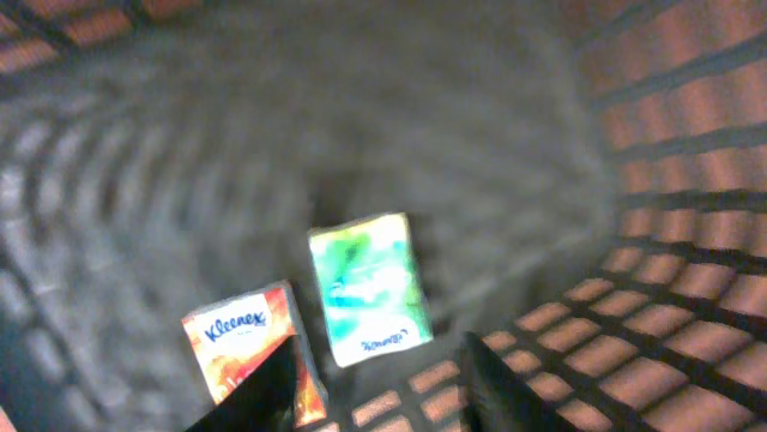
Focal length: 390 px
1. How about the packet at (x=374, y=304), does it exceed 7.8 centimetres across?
no
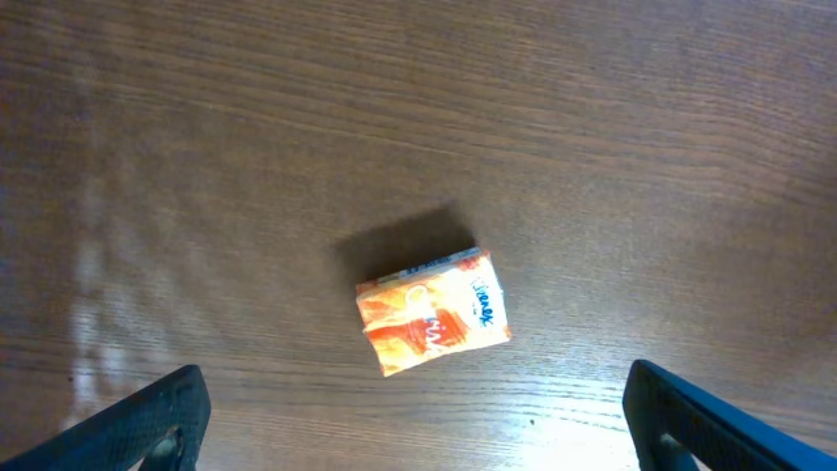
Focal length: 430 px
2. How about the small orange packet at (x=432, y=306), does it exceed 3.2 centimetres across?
yes
